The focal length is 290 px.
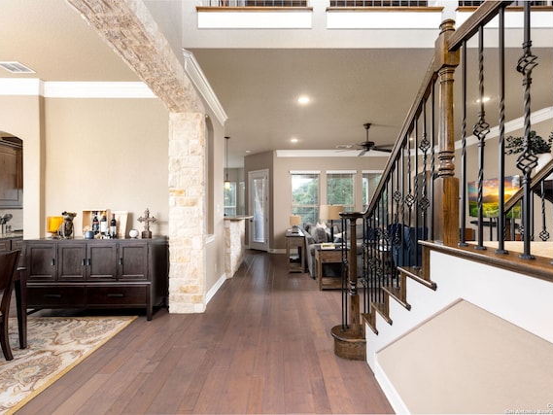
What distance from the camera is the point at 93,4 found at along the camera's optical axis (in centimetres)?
176

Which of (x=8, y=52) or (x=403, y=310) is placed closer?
(x=403, y=310)

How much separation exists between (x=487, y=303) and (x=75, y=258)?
12.6 ft

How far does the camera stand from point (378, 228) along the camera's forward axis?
219 cm

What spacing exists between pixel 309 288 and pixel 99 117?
152 inches

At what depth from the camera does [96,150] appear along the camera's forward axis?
3.74 meters

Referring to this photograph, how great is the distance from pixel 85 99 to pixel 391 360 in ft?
14.6

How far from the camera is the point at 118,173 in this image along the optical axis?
12.3 ft

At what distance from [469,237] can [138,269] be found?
4.72 metres

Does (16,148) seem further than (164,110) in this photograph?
Yes

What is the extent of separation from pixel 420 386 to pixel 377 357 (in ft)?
1.68

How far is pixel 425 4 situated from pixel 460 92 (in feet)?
4.31

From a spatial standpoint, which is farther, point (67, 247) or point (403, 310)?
point (67, 247)

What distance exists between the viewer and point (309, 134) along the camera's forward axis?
256 inches

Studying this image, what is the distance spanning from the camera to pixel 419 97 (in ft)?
5.11

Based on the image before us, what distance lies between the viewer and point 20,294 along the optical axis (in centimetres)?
254

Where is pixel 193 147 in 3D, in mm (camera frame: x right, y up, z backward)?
(-1001, 731, -3465)

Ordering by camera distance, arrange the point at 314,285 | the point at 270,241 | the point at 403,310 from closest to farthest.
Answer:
the point at 403,310
the point at 314,285
the point at 270,241

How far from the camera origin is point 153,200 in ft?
12.3

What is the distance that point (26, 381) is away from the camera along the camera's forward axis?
2.08 metres

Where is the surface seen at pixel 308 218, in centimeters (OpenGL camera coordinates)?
(96, -32, -849)

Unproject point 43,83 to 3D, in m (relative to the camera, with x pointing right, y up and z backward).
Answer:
(-2.99, 1.60, -3.67)

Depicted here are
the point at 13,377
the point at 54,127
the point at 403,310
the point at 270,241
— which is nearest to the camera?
the point at 403,310
